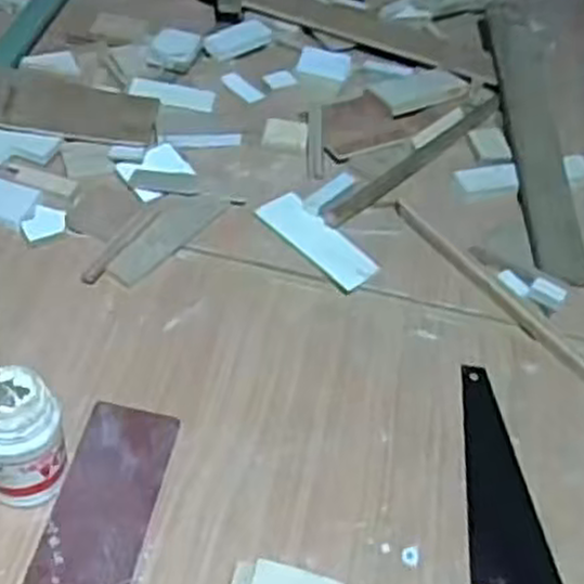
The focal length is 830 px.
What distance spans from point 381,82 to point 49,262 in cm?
56.2

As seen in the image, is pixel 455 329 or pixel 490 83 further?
pixel 490 83

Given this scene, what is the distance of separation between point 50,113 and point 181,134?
0.17 metres

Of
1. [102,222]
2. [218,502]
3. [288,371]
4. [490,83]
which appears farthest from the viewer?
[490,83]

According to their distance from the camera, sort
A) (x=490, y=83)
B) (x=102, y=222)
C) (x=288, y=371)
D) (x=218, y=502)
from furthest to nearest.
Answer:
1. (x=490, y=83)
2. (x=102, y=222)
3. (x=288, y=371)
4. (x=218, y=502)

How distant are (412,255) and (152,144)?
364 mm

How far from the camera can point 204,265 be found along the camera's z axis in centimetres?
97.1

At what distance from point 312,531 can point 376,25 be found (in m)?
0.86

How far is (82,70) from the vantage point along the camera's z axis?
3.875 feet

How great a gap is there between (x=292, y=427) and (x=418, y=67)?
2.129 feet

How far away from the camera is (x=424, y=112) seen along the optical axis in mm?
1170

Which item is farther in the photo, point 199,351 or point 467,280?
point 467,280

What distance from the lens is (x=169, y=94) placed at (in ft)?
3.78

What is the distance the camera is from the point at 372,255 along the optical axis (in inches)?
39.84

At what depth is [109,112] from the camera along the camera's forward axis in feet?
3.66

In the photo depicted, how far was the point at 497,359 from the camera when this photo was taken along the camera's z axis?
36.68 inches

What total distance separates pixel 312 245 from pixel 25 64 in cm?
50.9

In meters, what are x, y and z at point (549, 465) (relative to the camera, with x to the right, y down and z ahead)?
(0.263, 0.177, 0.849)

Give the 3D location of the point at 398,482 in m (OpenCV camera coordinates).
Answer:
(0.105, 0.189, 0.817)

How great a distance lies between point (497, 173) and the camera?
1.12m

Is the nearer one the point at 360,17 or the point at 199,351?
the point at 199,351

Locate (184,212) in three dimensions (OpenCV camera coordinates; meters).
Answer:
(-0.132, -0.096, 1.021)

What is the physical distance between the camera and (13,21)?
1.23m
